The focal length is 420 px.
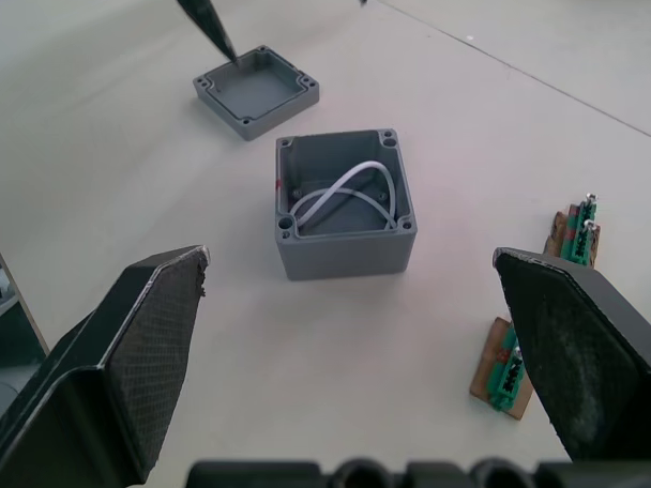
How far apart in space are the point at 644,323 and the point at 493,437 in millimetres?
154

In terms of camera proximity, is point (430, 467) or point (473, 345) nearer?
point (430, 467)

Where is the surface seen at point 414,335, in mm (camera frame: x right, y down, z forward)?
(48, 49, 224)

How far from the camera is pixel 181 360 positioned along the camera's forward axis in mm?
87

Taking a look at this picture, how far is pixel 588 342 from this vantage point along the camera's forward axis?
0.07m

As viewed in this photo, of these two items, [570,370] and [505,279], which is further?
[505,279]

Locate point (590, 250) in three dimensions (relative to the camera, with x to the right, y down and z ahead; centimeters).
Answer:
(14.6, 0.4, 22.8)

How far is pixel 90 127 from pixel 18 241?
0.11 m

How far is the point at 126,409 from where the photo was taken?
0.06m

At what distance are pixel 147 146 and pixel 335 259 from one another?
189mm

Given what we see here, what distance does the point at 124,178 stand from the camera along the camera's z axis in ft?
0.99

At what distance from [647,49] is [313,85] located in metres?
0.28

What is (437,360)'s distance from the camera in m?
0.22

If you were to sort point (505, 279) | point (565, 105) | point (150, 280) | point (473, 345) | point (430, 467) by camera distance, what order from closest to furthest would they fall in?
point (430, 467) < point (150, 280) < point (505, 279) < point (473, 345) < point (565, 105)

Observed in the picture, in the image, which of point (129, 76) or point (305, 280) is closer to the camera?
point (305, 280)

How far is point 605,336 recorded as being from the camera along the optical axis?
65 millimetres

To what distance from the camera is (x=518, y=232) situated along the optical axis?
249mm

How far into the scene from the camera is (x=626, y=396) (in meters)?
0.06

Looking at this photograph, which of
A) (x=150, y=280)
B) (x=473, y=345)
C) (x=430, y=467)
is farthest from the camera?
(x=473, y=345)

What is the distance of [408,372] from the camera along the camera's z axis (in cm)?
21.4

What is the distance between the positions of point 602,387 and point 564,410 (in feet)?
0.04

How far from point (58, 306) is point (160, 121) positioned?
0.533 feet

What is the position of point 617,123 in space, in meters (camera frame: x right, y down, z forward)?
(0.206, -0.085, 0.291)
